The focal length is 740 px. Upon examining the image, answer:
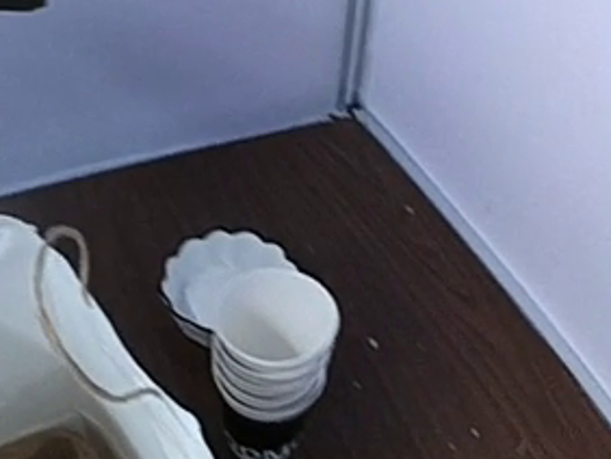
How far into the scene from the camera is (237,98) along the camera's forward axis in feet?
3.25

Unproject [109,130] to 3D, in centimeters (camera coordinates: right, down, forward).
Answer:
(-25.2, -12.9, 92.4)

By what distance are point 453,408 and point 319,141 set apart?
423mm

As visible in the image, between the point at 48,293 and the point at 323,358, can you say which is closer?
the point at 48,293

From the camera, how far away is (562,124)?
0.71 metres

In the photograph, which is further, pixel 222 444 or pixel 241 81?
pixel 241 81

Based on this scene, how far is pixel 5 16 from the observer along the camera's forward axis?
2.473 feet

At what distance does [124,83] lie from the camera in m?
0.89

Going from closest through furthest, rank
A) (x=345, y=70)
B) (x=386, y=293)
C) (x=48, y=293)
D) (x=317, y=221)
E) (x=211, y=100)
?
(x=48, y=293) < (x=386, y=293) < (x=317, y=221) < (x=211, y=100) < (x=345, y=70)

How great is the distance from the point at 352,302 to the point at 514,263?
0.21 meters

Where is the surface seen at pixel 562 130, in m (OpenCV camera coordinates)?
(0.262, -0.098, 0.715)

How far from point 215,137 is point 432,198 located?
0.31 meters

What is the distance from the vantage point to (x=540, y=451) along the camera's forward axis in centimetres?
65.8

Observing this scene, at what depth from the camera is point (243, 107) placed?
1.01 m

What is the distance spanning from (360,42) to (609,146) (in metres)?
0.45

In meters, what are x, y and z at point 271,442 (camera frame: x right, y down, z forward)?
(-0.025, 0.174, 0.585)

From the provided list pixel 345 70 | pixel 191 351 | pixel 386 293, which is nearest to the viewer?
pixel 191 351

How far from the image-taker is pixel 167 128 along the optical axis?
3.172 ft

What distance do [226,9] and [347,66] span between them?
219 mm

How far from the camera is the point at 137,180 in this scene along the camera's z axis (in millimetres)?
882

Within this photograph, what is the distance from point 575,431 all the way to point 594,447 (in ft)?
0.08

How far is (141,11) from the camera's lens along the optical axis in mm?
837

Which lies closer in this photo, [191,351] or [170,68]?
[191,351]
